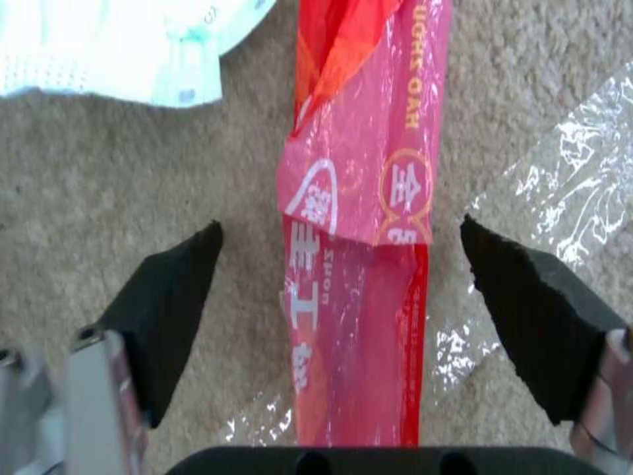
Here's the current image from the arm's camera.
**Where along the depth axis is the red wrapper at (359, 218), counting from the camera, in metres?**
0.097 m.

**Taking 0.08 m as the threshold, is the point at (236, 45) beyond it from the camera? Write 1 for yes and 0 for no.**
1

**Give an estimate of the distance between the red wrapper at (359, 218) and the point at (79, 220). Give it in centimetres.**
9.8 cm.

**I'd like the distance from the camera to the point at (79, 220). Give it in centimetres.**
11.3 cm.

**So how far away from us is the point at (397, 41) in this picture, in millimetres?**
99 mm.

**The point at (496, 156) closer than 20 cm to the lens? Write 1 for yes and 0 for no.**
1

